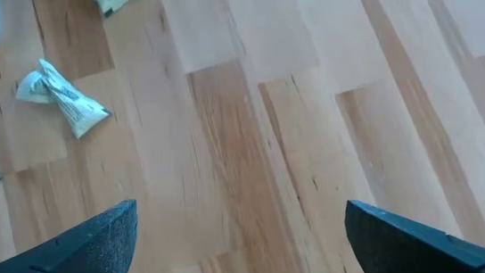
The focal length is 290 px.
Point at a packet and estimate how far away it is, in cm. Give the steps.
Location: (45, 88)
Edge pixels: (27, 76), (91, 127)
Apparent size = sqrt((91 - 27)^2 + (127 - 76)^2) = 82 px
Physical size ≈ 5.4 cm
Distance = focal length * physical size / apparent size = 290 * 5.4 / 82 = 19.1 cm
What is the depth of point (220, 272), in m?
0.175
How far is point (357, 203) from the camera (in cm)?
10.0
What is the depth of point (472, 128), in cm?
18.9
